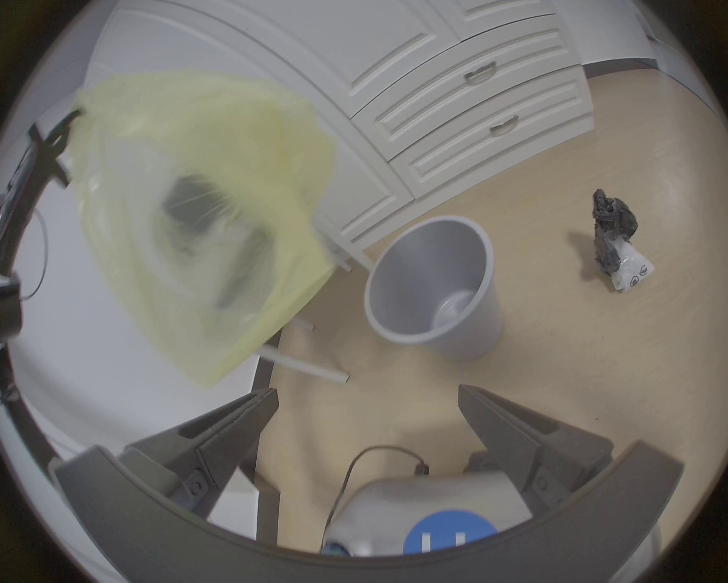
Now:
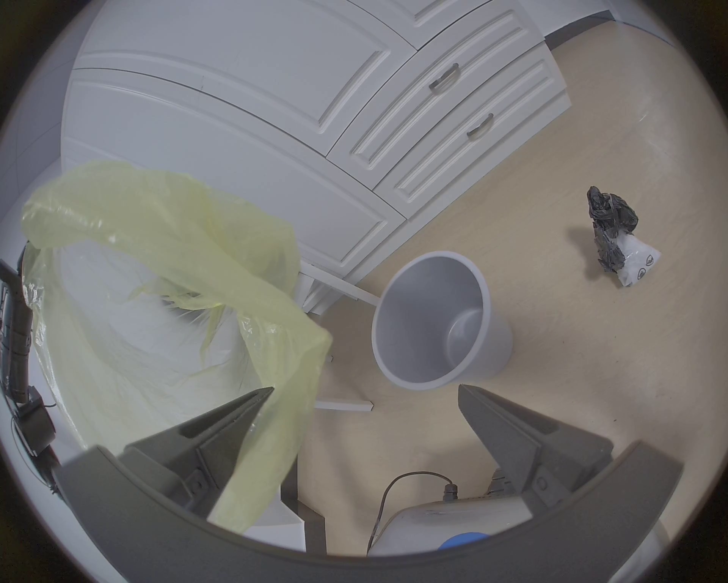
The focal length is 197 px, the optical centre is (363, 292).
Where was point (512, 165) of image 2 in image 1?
[527, 169]
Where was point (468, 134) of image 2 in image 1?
[491, 129]
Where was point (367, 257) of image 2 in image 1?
[368, 231]
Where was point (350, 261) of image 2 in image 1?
[351, 230]
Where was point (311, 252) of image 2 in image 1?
[314, 214]
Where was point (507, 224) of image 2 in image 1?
[512, 219]
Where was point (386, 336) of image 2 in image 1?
[380, 294]
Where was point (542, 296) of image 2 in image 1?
[538, 288]
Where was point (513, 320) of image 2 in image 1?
[505, 307]
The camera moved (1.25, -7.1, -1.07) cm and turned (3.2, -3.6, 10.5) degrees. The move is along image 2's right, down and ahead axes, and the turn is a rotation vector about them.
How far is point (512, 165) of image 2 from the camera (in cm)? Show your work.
In image 1: (527, 169)
Lens distortion: too large to triangulate
Estimated depth ≈ 48.2 cm
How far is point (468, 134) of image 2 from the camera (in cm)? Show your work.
In image 1: (491, 129)
Lens distortion: too large to triangulate
Estimated depth ≈ 45.5 cm
